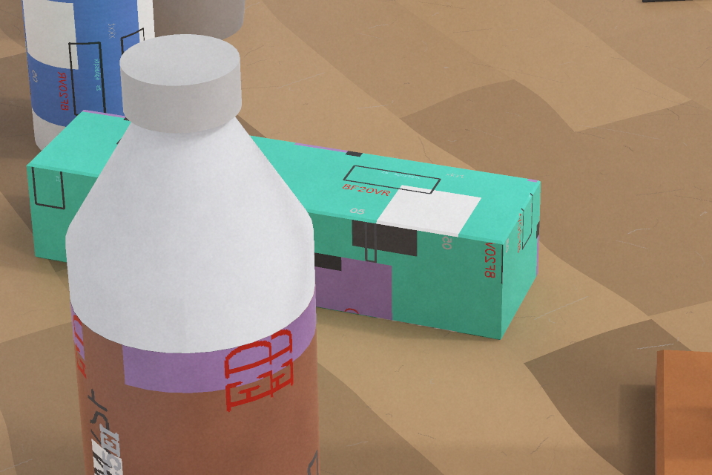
Q: Can you tell how far the bottle seen at (x=193, y=284) is from the camera, in inches?
A: Approx. 22.0 inches.
Q: Depth to the surface at (x=318, y=216), please. In inches, please.
A: Approx. 29.6 inches.
Q: In terms of depth, which comes first from the camera: the surface at (x=291, y=427) or the surface at (x=483, y=5)?
A: The surface at (x=291, y=427).
Q: What's the distance to the surface at (x=685, y=369) from the camera position, in inches?
A: Approx. 27.9 inches.
Q: Find the distance between the surface at (x=613, y=413) and the camera. In inches, please.
A: Approx. 28.1 inches.
Q: i need the depth for the surface at (x=414, y=302)
In inches, please.
A: Approx. 29.7 inches.
